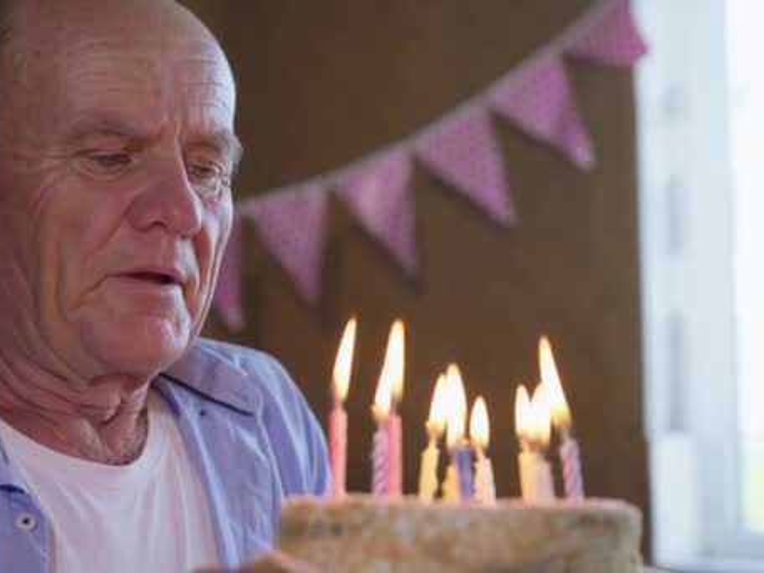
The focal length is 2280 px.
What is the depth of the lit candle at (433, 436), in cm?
110.1
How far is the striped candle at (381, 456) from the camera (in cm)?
109.7
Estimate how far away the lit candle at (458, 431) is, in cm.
108.8
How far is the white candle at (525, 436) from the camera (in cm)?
108.8
